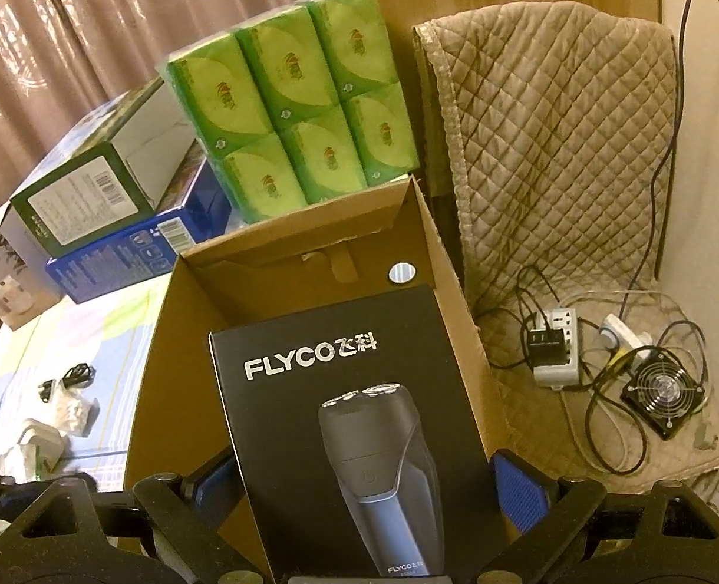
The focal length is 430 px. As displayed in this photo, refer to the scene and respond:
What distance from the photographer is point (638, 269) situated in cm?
73.4

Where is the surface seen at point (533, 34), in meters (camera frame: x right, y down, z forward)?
(0.234, -0.368, 0.508)

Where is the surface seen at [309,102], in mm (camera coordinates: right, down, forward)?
(-59, -225, 489)

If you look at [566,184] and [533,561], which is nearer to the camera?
[533,561]

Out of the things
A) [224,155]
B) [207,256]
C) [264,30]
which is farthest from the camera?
[224,155]

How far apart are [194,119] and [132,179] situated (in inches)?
4.42

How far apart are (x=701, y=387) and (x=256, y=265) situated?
2.298 feet

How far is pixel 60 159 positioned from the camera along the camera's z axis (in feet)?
1.566

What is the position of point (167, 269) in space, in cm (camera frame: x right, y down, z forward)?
(-27.0, -3.8, 58.4)

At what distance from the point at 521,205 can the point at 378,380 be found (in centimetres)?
62.3

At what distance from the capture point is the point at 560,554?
0.191 ft

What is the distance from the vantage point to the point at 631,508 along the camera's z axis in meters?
0.069

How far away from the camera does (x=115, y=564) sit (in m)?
0.051

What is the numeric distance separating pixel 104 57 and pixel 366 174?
1257 mm

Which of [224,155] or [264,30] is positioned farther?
[224,155]

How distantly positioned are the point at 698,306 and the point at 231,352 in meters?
0.817

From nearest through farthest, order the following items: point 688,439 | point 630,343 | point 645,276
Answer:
point 688,439
point 630,343
point 645,276

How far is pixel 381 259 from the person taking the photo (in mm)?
402

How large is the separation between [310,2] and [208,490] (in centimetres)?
50.3

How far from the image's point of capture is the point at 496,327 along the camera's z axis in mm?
760

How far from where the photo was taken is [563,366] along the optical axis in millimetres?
658

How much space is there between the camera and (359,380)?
0.123m
